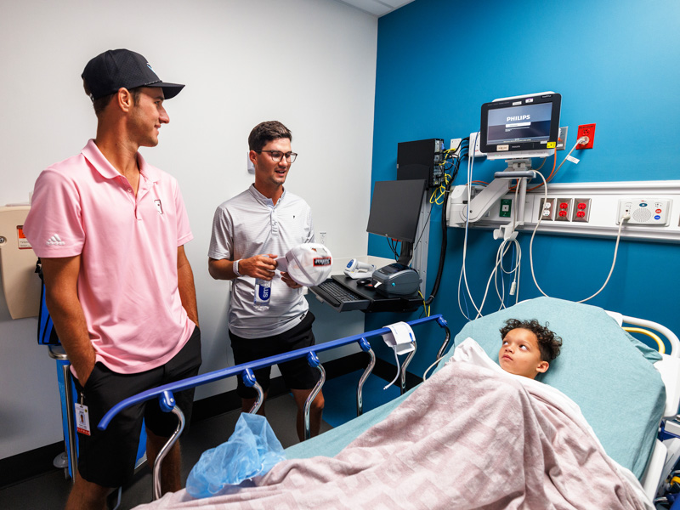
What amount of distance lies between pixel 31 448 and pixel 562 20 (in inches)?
139

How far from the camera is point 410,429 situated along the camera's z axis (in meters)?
1.20

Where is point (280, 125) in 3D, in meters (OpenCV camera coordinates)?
(-0.28, -0.62, 1.87)

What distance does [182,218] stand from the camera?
1581 millimetres

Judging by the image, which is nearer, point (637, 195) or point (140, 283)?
point (140, 283)

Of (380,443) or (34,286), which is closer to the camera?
(380,443)

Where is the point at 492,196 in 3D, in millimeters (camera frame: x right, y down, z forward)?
(869, -332, 2229)

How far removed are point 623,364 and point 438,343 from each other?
141 cm

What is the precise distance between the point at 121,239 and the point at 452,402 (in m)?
1.16

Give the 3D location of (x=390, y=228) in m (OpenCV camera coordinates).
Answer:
(0.33, -0.18, 2.57)

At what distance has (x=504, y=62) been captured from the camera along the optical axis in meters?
2.31

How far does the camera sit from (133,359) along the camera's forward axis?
129cm

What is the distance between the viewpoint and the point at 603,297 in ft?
6.54

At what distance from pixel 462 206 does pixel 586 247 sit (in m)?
0.70

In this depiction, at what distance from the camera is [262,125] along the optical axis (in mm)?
1865

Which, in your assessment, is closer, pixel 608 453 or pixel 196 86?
pixel 608 453

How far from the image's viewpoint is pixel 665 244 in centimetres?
178

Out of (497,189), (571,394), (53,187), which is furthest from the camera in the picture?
(497,189)

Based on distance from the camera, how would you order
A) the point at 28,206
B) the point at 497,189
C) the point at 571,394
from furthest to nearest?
1. the point at 497,189
2. the point at 28,206
3. the point at 571,394

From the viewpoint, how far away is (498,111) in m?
2.05

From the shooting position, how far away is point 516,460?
103 centimetres

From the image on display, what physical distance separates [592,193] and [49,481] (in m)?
3.11

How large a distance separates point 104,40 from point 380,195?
5.88ft
